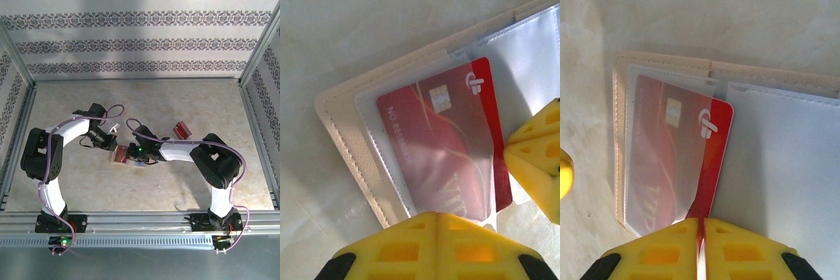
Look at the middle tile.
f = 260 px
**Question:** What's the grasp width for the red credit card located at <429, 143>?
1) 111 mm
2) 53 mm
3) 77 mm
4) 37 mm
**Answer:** 2)

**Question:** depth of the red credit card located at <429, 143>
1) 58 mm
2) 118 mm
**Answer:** 2)

